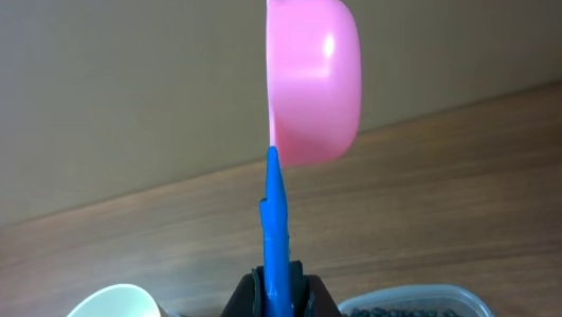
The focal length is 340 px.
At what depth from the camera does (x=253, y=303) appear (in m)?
0.074

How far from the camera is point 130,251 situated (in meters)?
0.592

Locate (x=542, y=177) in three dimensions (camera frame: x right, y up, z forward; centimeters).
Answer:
(33.5, -2.4, 43.1)

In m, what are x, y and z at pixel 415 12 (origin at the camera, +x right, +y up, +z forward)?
(0.171, 0.185, 0.436)

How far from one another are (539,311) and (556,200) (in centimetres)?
14.0

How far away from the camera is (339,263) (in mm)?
453

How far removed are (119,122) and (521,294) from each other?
593mm

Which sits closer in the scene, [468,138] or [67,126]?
[468,138]

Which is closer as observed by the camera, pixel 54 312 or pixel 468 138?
pixel 468 138

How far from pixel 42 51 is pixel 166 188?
301 mm

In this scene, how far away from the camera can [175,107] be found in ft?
1.763

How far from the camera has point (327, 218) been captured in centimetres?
50.0

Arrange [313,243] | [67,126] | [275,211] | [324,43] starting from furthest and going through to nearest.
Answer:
[67,126]
[313,243]
[324,43]
[275,211]

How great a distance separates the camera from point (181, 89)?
512 mm

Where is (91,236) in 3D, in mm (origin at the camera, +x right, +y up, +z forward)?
(-361, -149, 650)

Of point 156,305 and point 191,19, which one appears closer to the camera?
point 156,305

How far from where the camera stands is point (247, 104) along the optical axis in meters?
0.537

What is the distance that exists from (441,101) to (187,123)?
40.9 centimetres

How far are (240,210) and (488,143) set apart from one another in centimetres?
38.8

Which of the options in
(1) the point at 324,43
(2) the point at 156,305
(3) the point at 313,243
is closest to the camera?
(1) the point at 324,43

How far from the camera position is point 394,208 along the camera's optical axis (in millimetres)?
476

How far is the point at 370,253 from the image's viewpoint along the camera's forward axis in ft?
1.465

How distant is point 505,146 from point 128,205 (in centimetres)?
65.3
